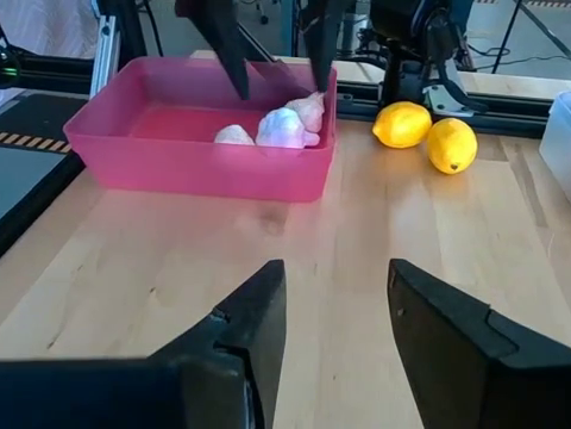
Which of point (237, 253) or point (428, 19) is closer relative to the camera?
point (237, 253)

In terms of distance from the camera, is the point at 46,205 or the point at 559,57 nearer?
the point at 46,205

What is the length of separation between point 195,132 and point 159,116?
0.219 ft

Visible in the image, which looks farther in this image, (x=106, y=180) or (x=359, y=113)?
(x=359, y=113)

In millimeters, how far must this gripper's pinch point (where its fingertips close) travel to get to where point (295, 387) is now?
172

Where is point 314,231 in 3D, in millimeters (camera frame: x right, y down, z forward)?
(27, 16, 356)

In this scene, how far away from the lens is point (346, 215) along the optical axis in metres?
0.373

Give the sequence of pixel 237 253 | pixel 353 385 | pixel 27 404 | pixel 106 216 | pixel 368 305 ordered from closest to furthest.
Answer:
pixel 27 404 → pixel 353 385 → pixel 368 305 → pixel 237 253 → pixel 106 216

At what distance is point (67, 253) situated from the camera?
339 millimetres

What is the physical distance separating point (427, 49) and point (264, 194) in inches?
9.68

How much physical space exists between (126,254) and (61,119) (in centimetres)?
27.7

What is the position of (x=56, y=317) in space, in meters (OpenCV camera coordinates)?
(-0.171, 0.077, 0.292)

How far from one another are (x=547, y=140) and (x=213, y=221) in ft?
1.283

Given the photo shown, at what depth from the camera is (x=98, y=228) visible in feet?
1.183

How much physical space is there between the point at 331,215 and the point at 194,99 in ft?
0.882

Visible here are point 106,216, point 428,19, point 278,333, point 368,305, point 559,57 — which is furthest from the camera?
point 559,57

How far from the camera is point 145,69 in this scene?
0.496 meters

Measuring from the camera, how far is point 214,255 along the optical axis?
13.24 inches

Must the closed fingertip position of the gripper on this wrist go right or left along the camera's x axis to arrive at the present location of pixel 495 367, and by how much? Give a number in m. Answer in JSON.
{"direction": "right", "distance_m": 0.016}

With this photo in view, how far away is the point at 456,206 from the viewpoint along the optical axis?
1.250 ft

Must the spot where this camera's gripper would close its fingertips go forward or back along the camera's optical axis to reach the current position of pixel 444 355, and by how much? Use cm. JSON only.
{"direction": "back", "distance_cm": 3.9}

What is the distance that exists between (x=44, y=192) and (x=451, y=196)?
41.2cm

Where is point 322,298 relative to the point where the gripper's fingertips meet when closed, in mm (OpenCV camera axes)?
(16, 48, 195)

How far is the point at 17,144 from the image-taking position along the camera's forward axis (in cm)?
46.0

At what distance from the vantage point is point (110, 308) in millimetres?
298

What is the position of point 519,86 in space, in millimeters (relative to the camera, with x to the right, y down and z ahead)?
(362, -198, 584)

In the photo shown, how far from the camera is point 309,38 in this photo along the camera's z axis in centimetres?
29.5
